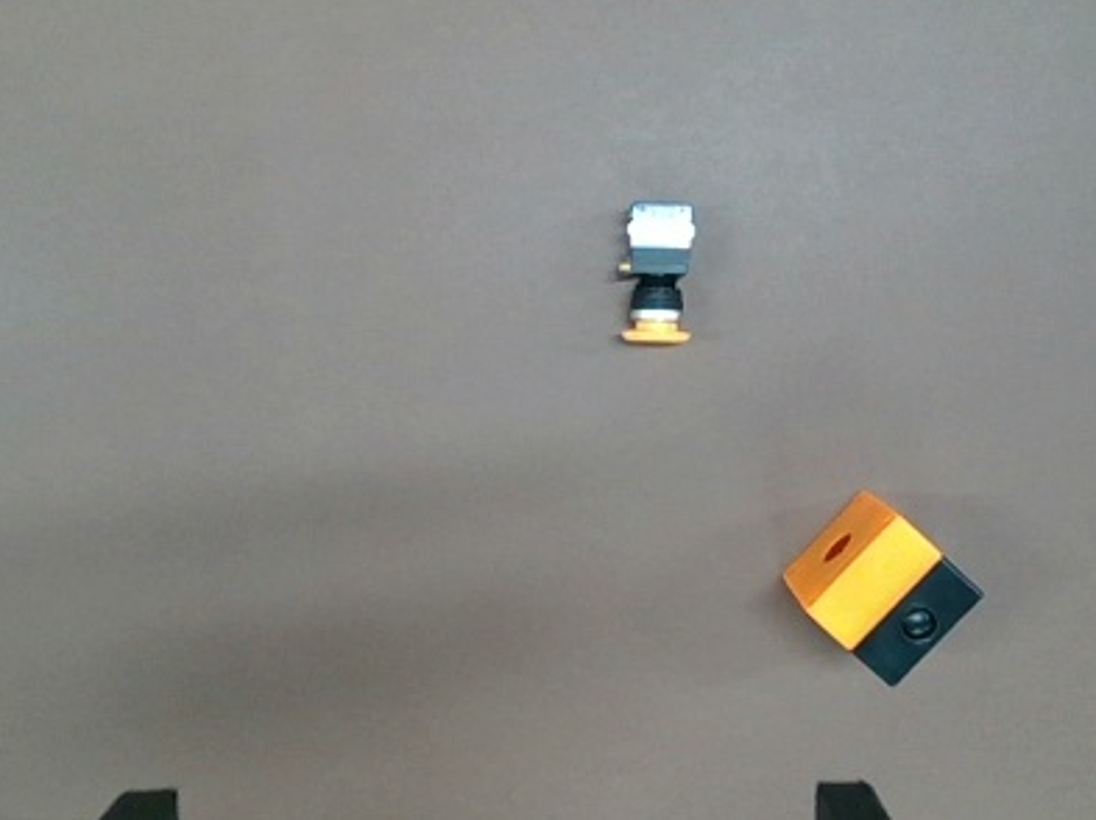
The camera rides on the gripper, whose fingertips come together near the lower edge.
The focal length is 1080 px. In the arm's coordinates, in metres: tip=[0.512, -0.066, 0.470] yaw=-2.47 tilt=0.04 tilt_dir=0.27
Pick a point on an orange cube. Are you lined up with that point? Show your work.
Orange cube: at (879, 587)
Spot straight below the gripper: (573, 431)
Offset right in the picture ~ 0.163 m
Offset up in the picture ~ -0.076 m
Picture right, in the arm's axes = (cos(yaw), sin(yaw)) = (cos(-2.47), sin(-2.47)) = (-0.783, -0.622)
Picture up, in the arm's axes = (-sin(yaw), cos(yaw)) = (0.622, -0.783)
Move = offset right * picture right + offset up * picture up = 0.163 * (-0.783, -0.622) + (-0.076) * (0.622, -0.783) = (-0.175, -0.042) m
New position = tip + move = (0.512, -0.066) + (-0.175, -0.042) = (0.337, -0.108) m
Distance to move = sqrt((-0.175)**2 + (-0.042)**2) = 0.180 m
Lined up (within 0.02 m)? 0.180 >= 0.02, so no
